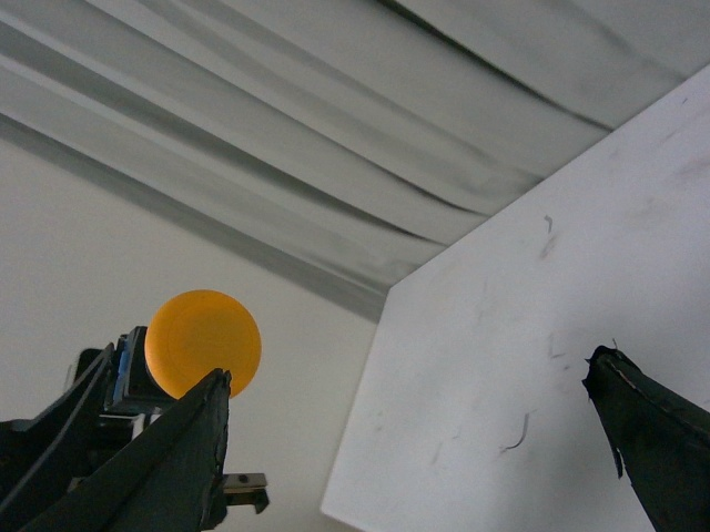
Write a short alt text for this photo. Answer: A round orange object beside a dark gripper finger, near a scuffed white tabletop and a grey curtain.
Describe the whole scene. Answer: A tilted camera view shows a white, scuffed tabletop with dark gripper fingers reaching in from the lower left and lower right. A round orange object sits by the left finger, and pale grey draped fabric hangs in the background beside a plain light surface.
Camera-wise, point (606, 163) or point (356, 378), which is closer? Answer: point (606, 163)
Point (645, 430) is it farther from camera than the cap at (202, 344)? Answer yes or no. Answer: no
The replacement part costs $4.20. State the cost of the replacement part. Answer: $4.20
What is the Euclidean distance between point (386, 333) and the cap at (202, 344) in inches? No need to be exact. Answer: 31
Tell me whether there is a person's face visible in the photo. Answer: No, there isn't.
